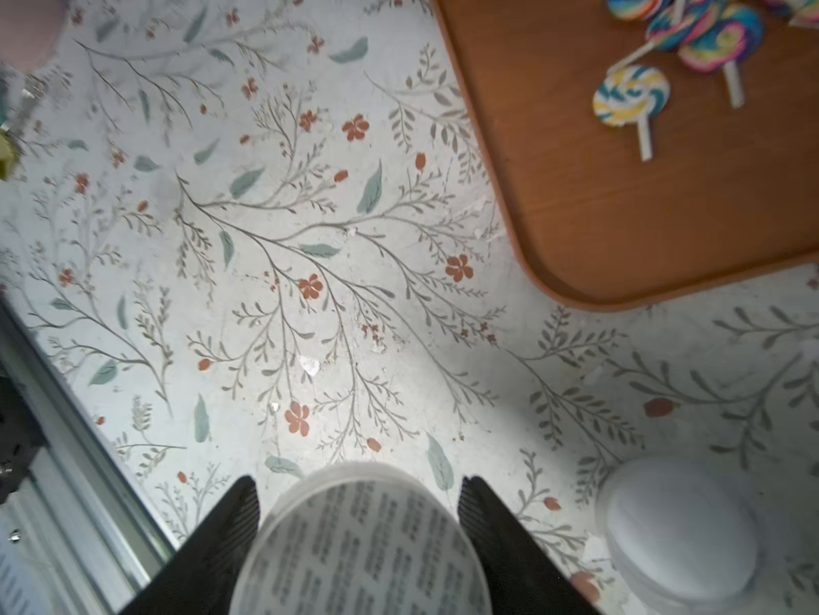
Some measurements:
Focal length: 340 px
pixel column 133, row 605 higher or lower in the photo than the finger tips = lower
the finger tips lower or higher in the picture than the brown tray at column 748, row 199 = lower
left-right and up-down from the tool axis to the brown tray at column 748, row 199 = 15.6 cm to the right and 6.0 cm up
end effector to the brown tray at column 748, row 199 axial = 8.1 cm
